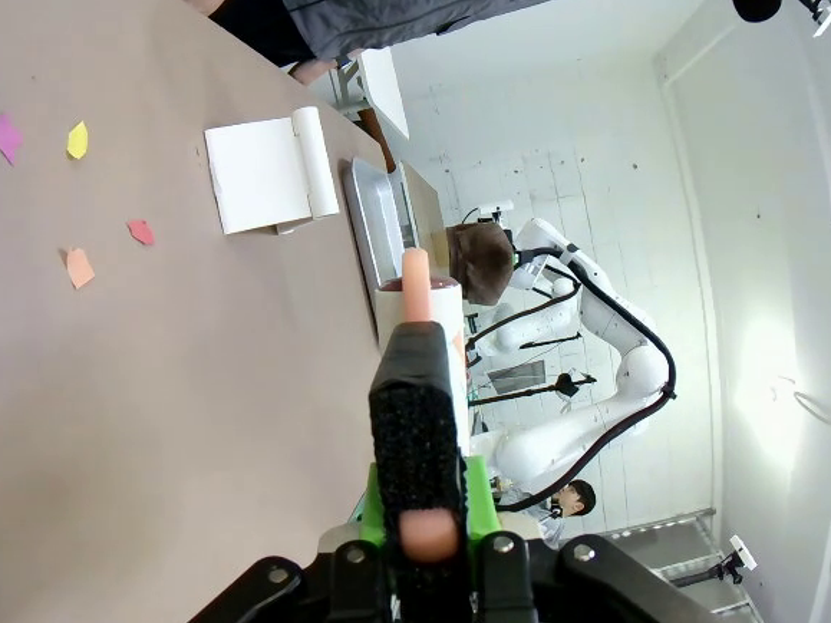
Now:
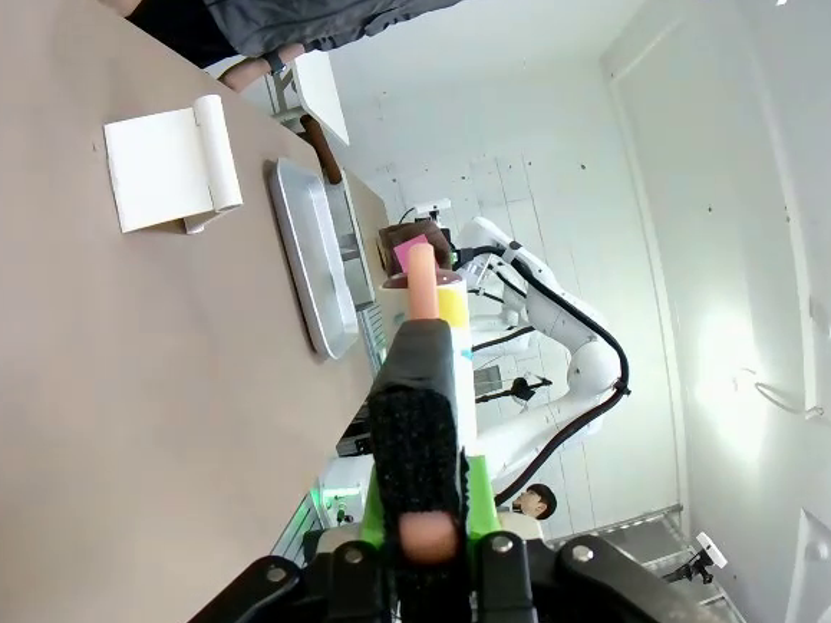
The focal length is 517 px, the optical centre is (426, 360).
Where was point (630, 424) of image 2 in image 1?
[670, 426]
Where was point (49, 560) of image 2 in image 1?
[164, 539]
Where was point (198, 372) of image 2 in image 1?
[287, 365]
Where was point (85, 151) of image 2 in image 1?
[190, 156]
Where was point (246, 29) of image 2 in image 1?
[327, 35]
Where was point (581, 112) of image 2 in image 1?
[635, 112]
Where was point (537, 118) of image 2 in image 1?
[590, 116]
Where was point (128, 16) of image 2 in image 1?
[210, 15]
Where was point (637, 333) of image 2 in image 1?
[681, 335]
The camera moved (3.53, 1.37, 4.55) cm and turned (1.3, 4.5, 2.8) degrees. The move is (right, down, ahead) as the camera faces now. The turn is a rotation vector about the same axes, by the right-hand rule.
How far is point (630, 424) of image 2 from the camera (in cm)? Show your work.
Match in image 1: (670, 426)
Lens distortion: too large to triangulate
Depth by eye ≈ 396.6 cm
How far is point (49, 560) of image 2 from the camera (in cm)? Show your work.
Match in image 1: (164, 539)
Lens distortion: too large to triangulate
Depth by eye ≈ 23.4 cm
